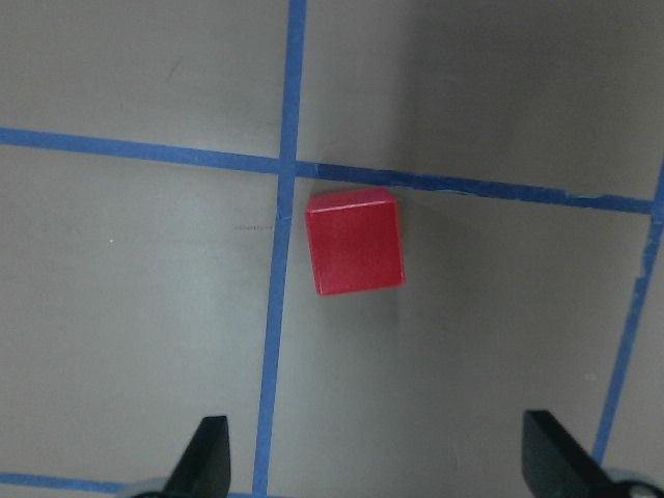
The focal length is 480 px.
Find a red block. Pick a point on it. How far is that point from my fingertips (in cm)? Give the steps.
Where the fingertips would meet: at (372, 423), depth ~ 16.0 cm
Red block: at (351, 225), depth ~ 25.6 cm
Ahead = object depth - fingertip depth = 25.6 - 16.0 = 9.6 cm
Right of the fingertips ~ -0.4 cm
Down from the fingertips ~ -7.1 cm
Total distance = sqrt(ahead**2 + right**2 + down**2) = sqrt(9.6**2 + (-0.4)**2 + (-7.1)**2) = 11.9 cm
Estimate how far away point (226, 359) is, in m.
0.33
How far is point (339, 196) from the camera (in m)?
0.28
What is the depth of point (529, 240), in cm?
30.9
